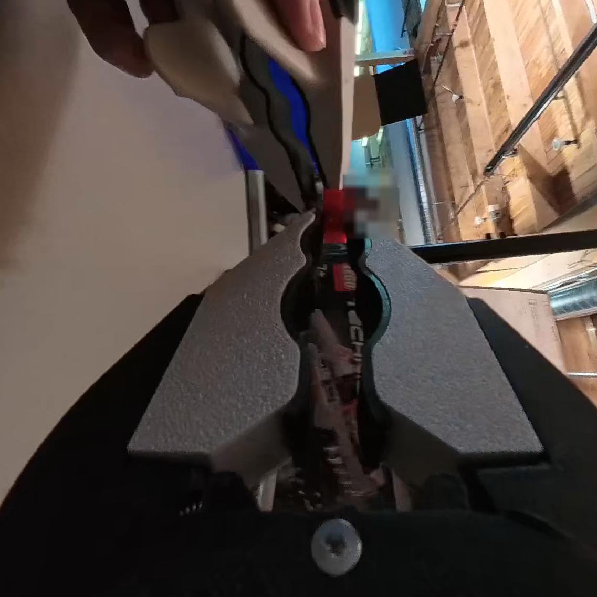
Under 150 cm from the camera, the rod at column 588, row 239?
yes

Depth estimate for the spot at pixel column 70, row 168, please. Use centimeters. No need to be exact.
17

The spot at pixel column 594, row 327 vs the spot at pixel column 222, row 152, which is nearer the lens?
spot at pixel column 222, row 152

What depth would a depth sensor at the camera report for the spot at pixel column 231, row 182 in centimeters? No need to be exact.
47

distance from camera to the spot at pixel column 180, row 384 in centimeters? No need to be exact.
8

